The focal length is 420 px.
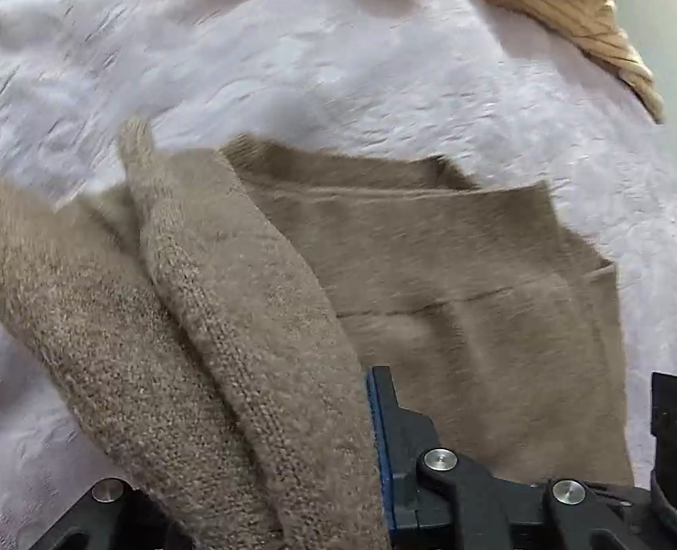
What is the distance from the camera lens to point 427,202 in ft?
0.900

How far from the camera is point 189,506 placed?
0.065 m

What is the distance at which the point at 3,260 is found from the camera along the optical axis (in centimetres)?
7.7

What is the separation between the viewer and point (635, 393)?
33.4cm

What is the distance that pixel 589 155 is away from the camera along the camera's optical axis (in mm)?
422

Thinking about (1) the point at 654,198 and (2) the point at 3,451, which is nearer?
(2) the point at 3,451

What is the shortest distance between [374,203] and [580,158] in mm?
306

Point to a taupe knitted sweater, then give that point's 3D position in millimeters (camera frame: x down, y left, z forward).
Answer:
(437,270), at (-2, -61, 254)

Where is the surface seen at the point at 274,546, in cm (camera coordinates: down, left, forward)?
(5.1, 1.2, 6.6)

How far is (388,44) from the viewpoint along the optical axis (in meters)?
0.351

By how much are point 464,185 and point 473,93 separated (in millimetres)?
137

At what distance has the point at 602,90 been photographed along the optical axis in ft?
1.626

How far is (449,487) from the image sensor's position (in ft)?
0.268

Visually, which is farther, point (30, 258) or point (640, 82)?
point (640, 82)

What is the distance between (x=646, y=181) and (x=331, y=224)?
0.504 metres

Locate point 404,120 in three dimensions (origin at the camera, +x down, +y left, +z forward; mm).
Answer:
(-126, -54, 321)

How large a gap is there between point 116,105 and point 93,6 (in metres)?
0.138

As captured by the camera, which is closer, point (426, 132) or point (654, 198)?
point (426, 132)
